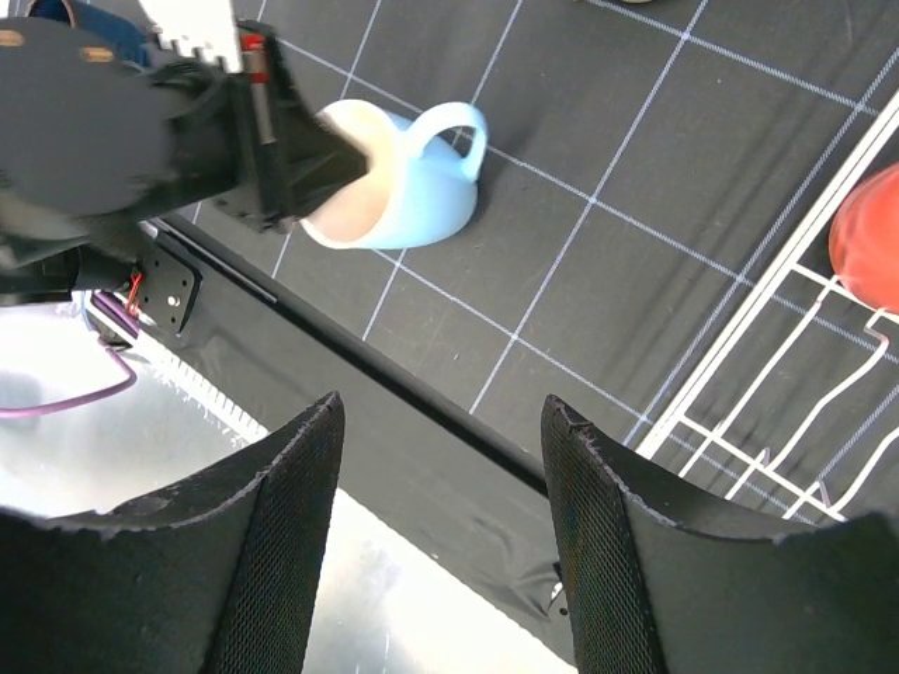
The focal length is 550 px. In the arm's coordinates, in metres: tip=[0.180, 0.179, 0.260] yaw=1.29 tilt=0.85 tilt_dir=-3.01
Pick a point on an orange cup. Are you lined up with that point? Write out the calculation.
Orange cup: pixel (867, 236)
Going straight down, the gripper lands at: (598, 324)
Error right in the picture ~ 0.133 m
Error up in the picture ~ 0.052 m
Picture right, in the arm's axes = (cos(yaw), sin(yaw)) = (cos(1.29), sin(1.29)) = (0.277, 0.961)
Picture up, in the arm's axes = (-sin(yaw), cos(yaw)) = (-0.961, 0.277)
Move = error right * picture right + error up * picture up = 0.133 * (0.277, 0.961) + 0.052 * (-0.961, 0.277) = (-0.013, 0.142) m
Goal = tip + move = (0.180, 0.179) + (-0.013, 0.142) = (0.167, 0.321) m
Length of the move = sqrt((-0.013)**2 + 0.142**2) = 0.143 m
Lined up (within 0.02 m)? 0.143 >= 0.02, so no
